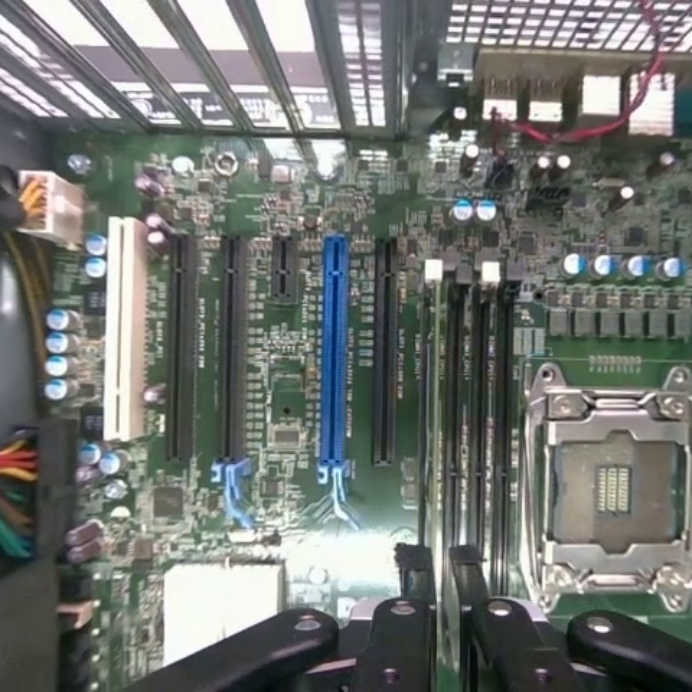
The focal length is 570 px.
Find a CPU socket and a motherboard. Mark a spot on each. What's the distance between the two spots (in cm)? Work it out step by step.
CPU socket: at (613, 483), depth: about 23.7 cm
Motherboard: at (515, 349), depth: about 23.9 cm
Offset across the image: about 7.0 cm
Depth offset = 23.9 - 23.7 = 0.2 cm
Distance = sqrt(offset across the image^2 + depth offset^2) = sqrt(7.0^2 + 0.2^2) = 7.0 cm
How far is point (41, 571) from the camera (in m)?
0.20
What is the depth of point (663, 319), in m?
0.24
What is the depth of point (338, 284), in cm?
23.1
